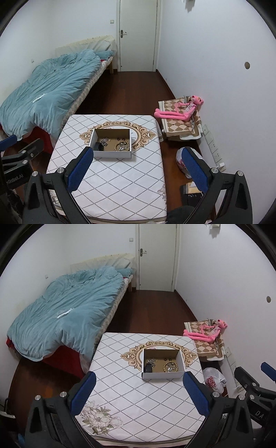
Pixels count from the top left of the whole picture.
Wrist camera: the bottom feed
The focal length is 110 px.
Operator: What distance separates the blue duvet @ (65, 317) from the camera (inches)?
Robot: 19.0
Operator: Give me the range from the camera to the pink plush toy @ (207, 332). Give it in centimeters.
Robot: 96.9
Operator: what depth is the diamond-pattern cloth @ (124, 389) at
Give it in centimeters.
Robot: 41.5
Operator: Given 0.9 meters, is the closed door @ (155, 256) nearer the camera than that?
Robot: No
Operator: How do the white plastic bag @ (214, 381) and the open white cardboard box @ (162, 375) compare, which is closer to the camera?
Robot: open white cardboard box
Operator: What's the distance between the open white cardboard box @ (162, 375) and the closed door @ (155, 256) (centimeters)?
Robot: 235.6
